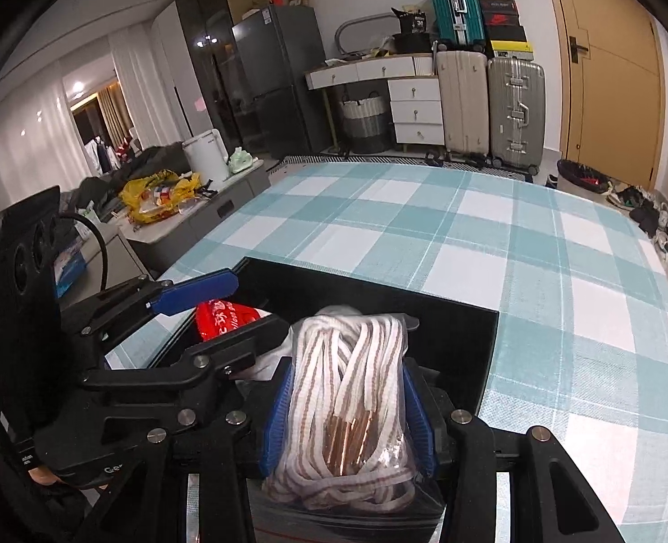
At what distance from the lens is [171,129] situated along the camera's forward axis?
2.73 meters

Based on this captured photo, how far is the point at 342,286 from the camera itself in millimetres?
163

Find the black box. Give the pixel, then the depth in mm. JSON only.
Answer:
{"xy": [451, 319], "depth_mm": 133}

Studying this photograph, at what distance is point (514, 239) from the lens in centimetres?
26.6

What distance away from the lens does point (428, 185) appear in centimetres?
39.9

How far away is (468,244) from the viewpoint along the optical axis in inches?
10.78

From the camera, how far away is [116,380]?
0.267 feet

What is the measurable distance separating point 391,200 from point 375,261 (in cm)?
13.8

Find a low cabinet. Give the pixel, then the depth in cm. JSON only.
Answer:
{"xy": [192, 214], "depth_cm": 84.0}

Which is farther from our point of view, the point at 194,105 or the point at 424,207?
the point at 194,105

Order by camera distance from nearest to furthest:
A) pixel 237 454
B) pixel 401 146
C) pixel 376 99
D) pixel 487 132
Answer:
1. pixel 237 454
2. pixel 487 132
3. pixel 376 99
4. pixel 401 146

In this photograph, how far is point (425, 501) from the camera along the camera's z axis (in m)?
0.07

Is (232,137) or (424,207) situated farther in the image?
(232,137)

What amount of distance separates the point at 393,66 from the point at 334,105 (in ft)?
2.28

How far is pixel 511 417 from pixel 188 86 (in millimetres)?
3605

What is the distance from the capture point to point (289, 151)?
7.496ft

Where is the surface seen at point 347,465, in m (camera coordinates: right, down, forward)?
(0.004, 0.066, 0.078)

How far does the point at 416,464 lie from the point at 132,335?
1.161 feet

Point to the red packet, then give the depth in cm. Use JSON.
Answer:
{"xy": [223, 321], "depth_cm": 14.3}

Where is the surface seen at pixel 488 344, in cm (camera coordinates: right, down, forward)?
(7.1, 3.3, 11.0)
